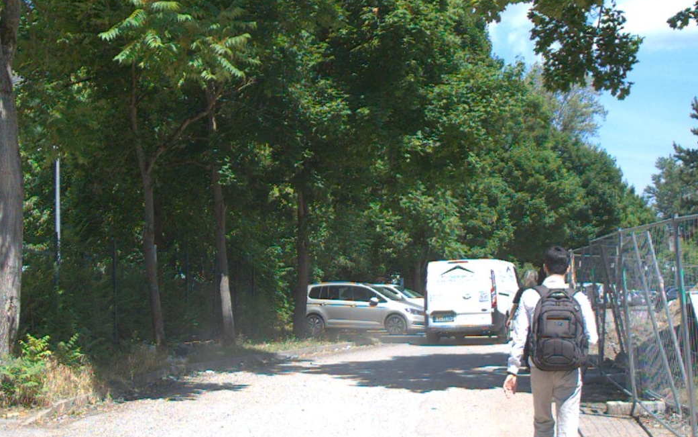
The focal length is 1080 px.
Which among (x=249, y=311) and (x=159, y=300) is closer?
(x=159, y=300)

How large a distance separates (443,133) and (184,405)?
13804mm

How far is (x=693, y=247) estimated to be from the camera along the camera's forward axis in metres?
8.96

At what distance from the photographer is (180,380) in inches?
655

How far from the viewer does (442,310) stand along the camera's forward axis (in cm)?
2605

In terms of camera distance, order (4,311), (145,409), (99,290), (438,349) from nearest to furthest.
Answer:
(4,311), (145,409), (99,290), (438,349)

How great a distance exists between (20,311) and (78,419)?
1.49 metres

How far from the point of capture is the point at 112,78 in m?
17.7

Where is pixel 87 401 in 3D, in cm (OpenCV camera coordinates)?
(-325, 216, 1317)

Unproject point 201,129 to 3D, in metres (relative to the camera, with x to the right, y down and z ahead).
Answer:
(-3.18, -1.83, 23.27)

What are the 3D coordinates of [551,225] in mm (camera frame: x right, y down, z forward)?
(12052, 424, 66311)

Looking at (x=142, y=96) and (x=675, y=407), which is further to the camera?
(x=142, y=96)

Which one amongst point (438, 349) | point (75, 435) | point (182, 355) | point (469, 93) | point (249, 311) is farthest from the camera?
point (249, 311)

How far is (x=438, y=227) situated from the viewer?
46506 mm

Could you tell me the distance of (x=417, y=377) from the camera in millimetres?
17222

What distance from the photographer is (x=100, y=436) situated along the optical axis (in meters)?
10.9

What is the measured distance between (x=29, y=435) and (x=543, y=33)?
10.2 m

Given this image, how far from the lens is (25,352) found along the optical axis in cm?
1256

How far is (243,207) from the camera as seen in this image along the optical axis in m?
28.2

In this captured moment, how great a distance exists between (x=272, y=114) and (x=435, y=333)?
23.4 ft

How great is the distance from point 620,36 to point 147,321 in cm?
958

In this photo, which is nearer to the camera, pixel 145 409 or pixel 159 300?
pixel 145 409

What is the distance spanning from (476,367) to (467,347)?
5.95 meters
